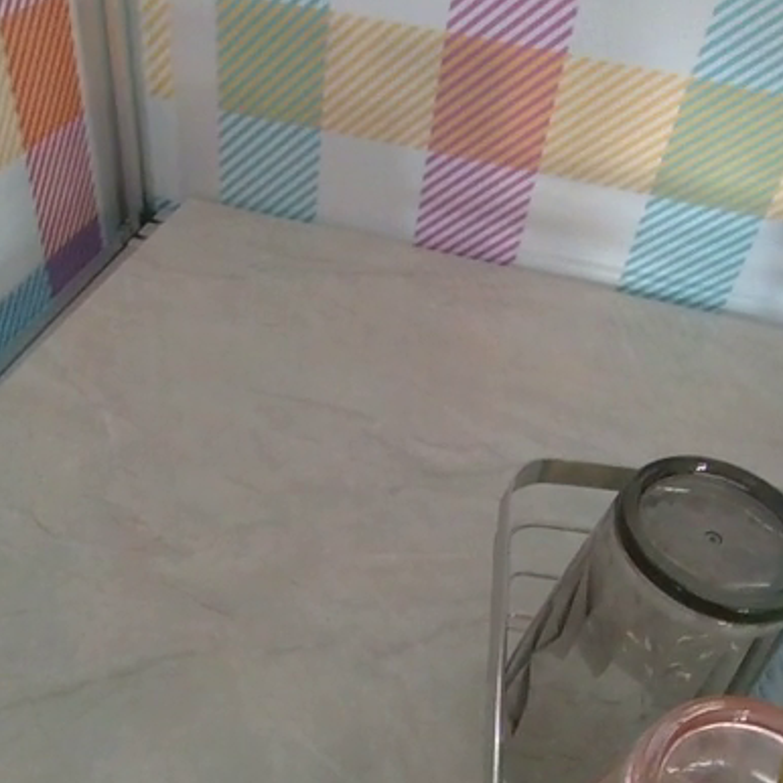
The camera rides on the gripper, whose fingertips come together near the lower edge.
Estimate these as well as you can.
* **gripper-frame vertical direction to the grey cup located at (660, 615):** Down.
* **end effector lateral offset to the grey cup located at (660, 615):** 79 millimeters right.
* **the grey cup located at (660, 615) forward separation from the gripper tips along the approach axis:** 112 millimeters.
